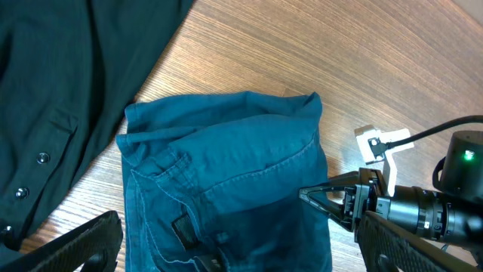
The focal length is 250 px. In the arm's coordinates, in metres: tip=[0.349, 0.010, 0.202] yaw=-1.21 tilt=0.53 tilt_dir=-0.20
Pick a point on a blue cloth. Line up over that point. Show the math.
Blue cloth: pixel (222, 152)
Spot straight below the gripper: (189, 162)
Offset right in the picture ~ 0.038 m
Offset up in the picture ~ 0.011 m
Picture right, in the arm's axes = (cos(yaw), sin(yaw)) = (cos(-1.21), sin(-1.21)) = (0.353, -0.936)
Picture up, in the arm's axes = (-sin(yaw), cos(yaw)) = (0.936, 0.353)
Move = offset right * picture right + offset up * picture up = 0.038 * (0.353, -0.936) + 0.011 * (0.936, 0.353) = (0.024, -0.032) m
New position = tip + move = (0.349, 0.010) + (0.024, -0.032) = (0.373, -0.022) m
Distance to move = sqrt(0.024**2 + (-0.032)**2) = 0.040 m
Lined up already (within 0.02 m)? 0.040 >= 0.02, so no
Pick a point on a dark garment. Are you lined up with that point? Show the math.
Dark garment: pixel (83, 46)
Spot straight below the gripper: (189, 162)
Offset right in the picture ~ -0.112 m
Offset up in the picture ~ 0.123 m
Picture right, in the arm's axes = (cos(yaw), sin(yaw)) = (cos(-1.21), sin(-1.21)) = (0.353, -0.936)
Picture up, in the arm's axes = (-sin(yaw), cos(yaw)) = (0.936, 0.353)
Move = offset right * picture right + offset up * picture up = -0.112 * (0.353, -0.936) + 0.123 * (0.936, 0.353) = (0.076, 0.148) m
New position = tip + move = (0.349, 0.010) + (0.076, 0.148) = (0.425, 0.158) m
Distance to move = sqrt(0.076**2 + 0.148**2) = 0.166 m
Lined up (within 0.02 m)? 0.166 >= 0.02, so no
